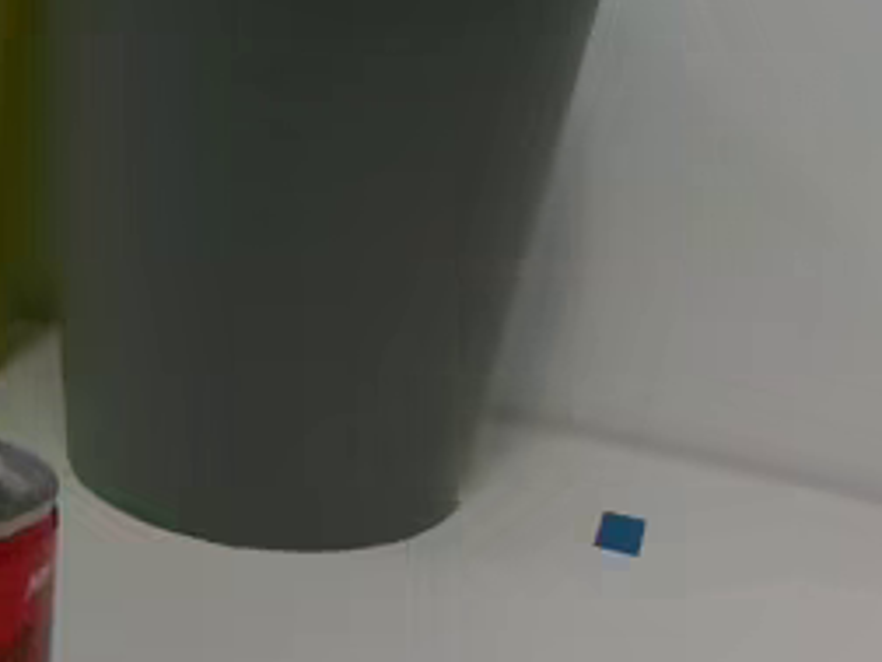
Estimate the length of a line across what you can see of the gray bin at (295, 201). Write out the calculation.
Physical size ≈ 16.3 cm
Edge pixels: (52, 163), (517, 263)
Size in pixels = √((517 − 52)² + (263 − 163)²) = 476 px
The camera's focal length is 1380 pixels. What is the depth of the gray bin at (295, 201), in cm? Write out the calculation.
Distance from the camera = focal length × physical size / size in pixels = 1380 × 16.3 / 476 = 47.3 cm
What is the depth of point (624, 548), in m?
0.568
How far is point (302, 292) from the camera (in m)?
0.457
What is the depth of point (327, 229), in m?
0.447
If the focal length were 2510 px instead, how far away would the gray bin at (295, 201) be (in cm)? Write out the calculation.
Distance from the camera = focal length × physical size / size in pixels = 2510 × 16.3 / 476 = 86.0 cm
